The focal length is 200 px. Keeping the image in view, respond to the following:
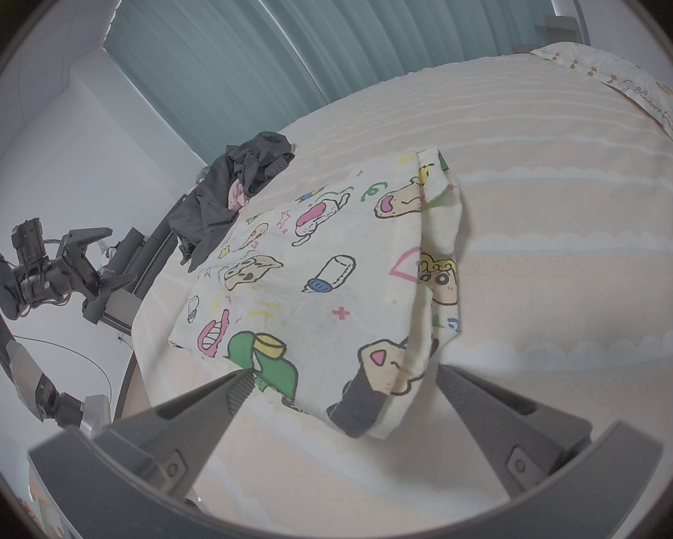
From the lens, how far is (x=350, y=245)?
117 millimetres

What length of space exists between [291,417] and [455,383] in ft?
0.346

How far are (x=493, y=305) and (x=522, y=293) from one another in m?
0.021

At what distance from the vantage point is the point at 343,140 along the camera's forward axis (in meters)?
0.376

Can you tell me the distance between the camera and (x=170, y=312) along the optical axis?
0.344 meters

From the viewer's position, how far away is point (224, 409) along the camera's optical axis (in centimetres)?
6.4

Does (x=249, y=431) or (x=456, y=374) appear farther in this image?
(x=249, y=431)

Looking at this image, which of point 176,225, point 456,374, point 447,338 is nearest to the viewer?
point 456,374

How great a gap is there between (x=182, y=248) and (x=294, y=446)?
0.585m

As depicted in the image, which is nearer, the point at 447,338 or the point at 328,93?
the point at 447,338

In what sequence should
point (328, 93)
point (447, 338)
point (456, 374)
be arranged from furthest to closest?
point (328, 93), point (447, 338), point (456, 374)

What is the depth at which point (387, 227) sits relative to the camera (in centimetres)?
11.0

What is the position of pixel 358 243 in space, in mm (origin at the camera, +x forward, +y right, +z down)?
(115, 13, -15)

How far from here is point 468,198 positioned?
143 mm

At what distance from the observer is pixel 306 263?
0.127 metres

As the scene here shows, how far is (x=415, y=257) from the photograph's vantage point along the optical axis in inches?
3.67

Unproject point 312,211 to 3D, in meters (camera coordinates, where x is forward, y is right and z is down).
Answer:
(0.165, -0.021, -0.049)

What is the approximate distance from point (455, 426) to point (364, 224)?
0.123m

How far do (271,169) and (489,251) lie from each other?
51.3 cm

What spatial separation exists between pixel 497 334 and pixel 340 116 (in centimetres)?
73.4

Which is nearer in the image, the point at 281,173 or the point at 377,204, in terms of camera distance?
the point at 377,204

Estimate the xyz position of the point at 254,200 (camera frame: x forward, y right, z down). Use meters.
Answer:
(0.435, -0.194, -0.162)

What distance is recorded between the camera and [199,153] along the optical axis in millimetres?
1784
